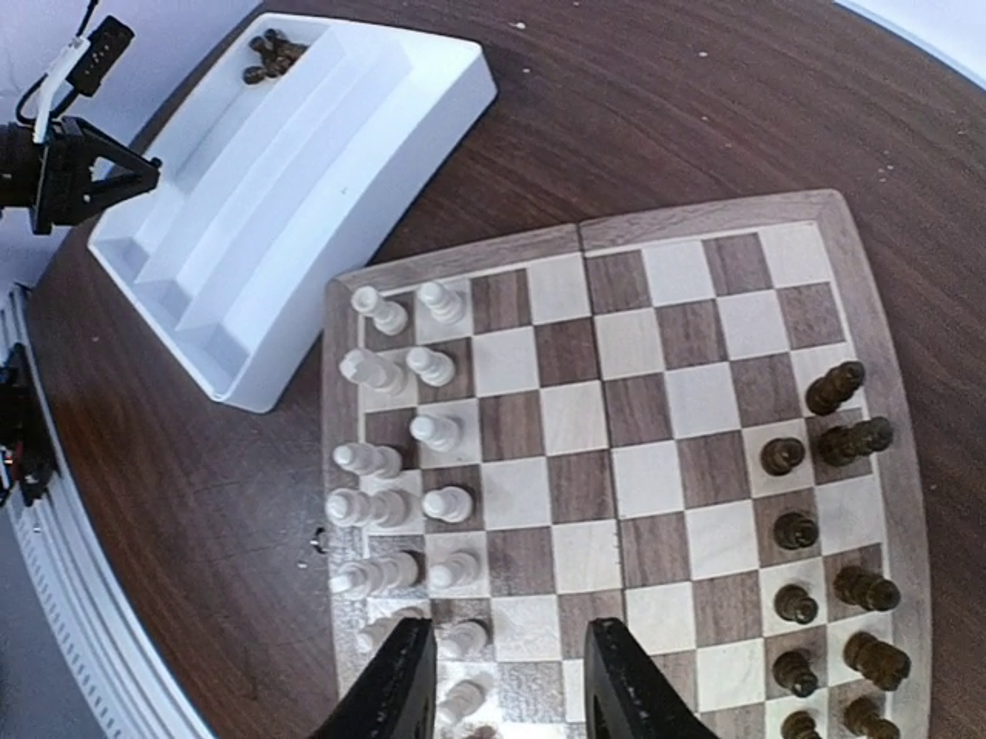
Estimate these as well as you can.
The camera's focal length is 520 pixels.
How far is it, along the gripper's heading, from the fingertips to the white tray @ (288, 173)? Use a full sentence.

To be level with the white tray, the gripper must still advance 0.276 meters.

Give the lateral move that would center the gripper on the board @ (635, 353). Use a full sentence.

Taken left-right from the claw, the board is located 0.058 meters to the right.

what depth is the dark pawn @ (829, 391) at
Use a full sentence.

The distance from the camera to the dark pawn @ (829, 391) comes out to 0.179 meters.

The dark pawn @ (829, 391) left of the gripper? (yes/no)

no

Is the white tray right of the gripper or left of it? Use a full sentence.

The white tray is positioned to the gripper's left.

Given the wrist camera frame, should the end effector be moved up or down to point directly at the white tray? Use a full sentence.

In the wrist camera image, pointing straight at the white tray requires the gripper to move up.

